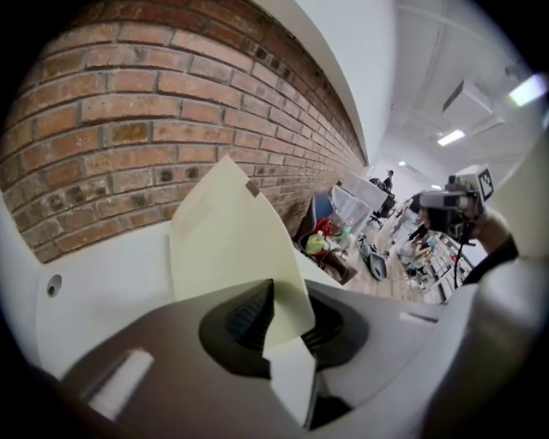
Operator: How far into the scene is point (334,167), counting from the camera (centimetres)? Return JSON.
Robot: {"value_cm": 129.5}
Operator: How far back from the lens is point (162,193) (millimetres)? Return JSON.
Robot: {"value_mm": 294}
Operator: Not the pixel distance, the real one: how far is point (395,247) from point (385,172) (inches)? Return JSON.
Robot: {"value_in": 96.6}
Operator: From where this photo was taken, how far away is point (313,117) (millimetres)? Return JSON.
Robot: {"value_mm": 577}
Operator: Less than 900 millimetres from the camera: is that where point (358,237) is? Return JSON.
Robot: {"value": false}
